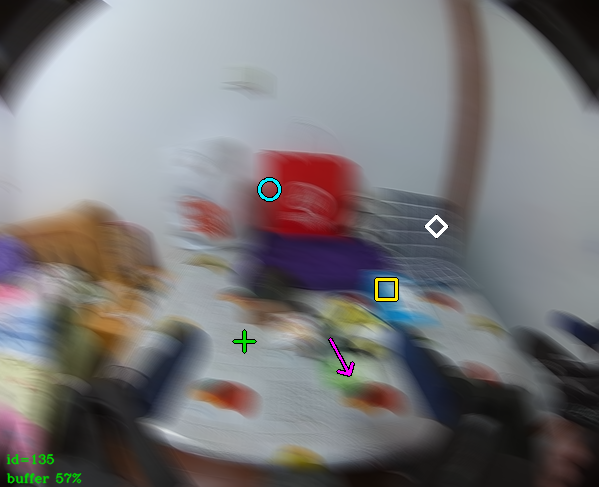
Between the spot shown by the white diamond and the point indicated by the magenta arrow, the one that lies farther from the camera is the spot shown by the white diamond.
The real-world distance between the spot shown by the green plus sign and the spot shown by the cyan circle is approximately 16.6 inches.
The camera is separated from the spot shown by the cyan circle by 25.1 inches.
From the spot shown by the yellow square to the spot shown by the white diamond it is 14.4 inches.
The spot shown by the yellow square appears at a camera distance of 18.8 inches.
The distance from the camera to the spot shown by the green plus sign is 16.4 inches.
